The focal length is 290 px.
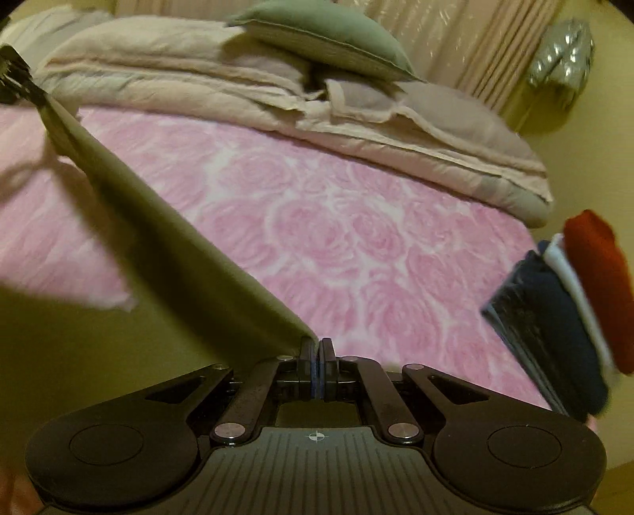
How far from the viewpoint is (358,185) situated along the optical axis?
537 mm

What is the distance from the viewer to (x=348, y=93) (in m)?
0.526

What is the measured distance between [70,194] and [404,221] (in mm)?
552

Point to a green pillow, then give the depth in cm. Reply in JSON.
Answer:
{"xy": [329, 35], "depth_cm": 45.4}

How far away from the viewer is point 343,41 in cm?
46.4

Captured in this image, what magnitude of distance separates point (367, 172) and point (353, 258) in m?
0.258

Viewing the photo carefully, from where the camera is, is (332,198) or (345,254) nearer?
(345,254)

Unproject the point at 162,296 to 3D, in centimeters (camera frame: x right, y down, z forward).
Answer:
(-13.7, 2.0, 23.6)

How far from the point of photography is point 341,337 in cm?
32.4

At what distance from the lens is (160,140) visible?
1.470ft

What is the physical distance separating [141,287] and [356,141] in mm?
505

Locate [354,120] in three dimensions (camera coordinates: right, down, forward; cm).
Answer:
(7.6, -31.8, 55.3)

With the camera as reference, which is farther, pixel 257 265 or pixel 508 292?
pixel 508 292

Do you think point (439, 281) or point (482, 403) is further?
point (439, 281)

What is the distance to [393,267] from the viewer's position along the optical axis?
0.425 metres

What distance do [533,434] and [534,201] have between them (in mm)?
935

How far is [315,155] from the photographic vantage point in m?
0.554

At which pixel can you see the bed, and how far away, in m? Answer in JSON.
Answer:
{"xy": [357, 237], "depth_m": 0.441}

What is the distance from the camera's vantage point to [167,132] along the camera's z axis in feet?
1.535
